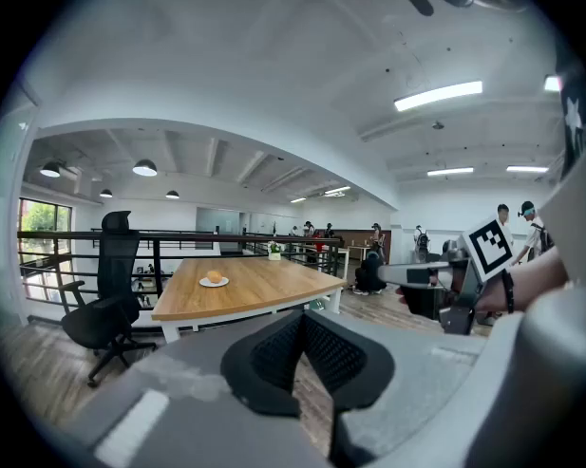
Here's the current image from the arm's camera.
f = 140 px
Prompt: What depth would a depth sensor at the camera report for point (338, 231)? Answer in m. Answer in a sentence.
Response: The distance from the camera to point (338, 231) is 5.99 metres.

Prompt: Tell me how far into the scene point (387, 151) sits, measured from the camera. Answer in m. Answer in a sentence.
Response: From the viewpoint of this photo, point (387, 151) is 3.11 metres away.

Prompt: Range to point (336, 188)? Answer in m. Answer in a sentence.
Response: Point (336, 188) appears at a camera distance of 5.23 metres.

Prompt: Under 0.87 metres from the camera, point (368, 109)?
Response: No.

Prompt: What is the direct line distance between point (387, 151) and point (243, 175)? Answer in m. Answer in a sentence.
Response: Between point (387, 151) and point (243, 175), the distance is 5.02 metres.

